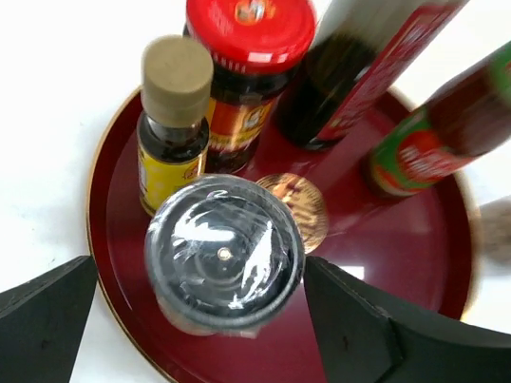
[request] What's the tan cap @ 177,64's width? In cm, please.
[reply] roughly 2.6 centimetres
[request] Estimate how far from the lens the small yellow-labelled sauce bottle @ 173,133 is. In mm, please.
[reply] It's 168 millimetres away.
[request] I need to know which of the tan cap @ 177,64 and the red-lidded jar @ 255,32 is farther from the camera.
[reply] The red-lidded jar is further away.
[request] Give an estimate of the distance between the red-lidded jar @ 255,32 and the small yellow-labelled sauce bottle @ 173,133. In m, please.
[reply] They're about 0.064 metres apart.
